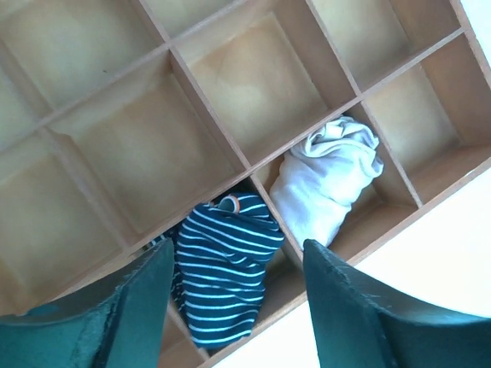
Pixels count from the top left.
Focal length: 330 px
Query: Along the gripper's pointing direction, would the cloth at (227, 241) lie beyond a 6.5 centimetres advance? Answer yes or no.
Result: No.
